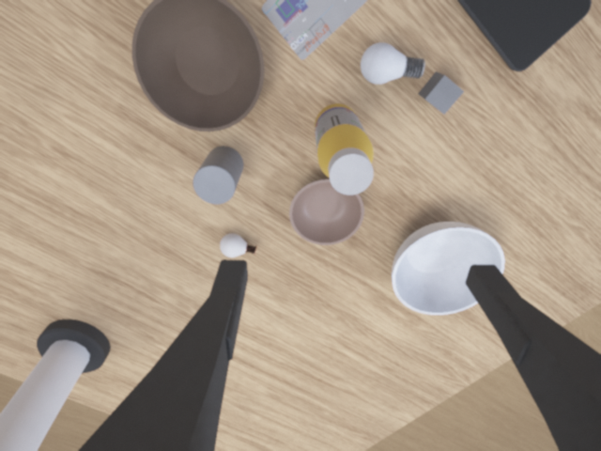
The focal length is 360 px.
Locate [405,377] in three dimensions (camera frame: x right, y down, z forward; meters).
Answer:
(0.159, 0.231, 0.546)

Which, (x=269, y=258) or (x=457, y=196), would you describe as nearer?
(x=457, y=196)

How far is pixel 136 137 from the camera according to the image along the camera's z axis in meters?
0.36

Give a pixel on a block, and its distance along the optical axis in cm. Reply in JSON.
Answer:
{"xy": [440, 92], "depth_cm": 31.3}

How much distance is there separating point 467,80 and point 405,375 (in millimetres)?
419

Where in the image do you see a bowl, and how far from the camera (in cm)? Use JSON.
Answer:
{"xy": [198, 62], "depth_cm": 31.9}

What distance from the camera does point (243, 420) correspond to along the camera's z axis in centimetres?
60.4

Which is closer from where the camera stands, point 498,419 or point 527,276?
point 527,276

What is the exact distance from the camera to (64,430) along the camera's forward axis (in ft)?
7.36

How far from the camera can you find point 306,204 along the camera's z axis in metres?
0.39

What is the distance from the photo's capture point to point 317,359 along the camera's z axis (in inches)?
20.69

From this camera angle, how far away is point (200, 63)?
0.32 metres

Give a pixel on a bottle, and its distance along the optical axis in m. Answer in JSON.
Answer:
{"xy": [344, 149], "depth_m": 0.248}

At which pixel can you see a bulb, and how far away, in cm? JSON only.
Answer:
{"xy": [389, 64], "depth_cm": 29.4}

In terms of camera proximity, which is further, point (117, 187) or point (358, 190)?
point (117, 187)

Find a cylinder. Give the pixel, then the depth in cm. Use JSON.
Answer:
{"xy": [219, 175], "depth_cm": 31.9}

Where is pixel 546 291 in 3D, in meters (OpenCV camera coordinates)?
(0.314, 0.085, 0.459)

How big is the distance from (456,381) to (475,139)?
385 mm

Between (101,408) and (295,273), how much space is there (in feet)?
1.39

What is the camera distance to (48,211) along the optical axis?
401 millimetres

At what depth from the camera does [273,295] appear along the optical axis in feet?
1.52

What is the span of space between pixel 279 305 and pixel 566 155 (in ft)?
1.19
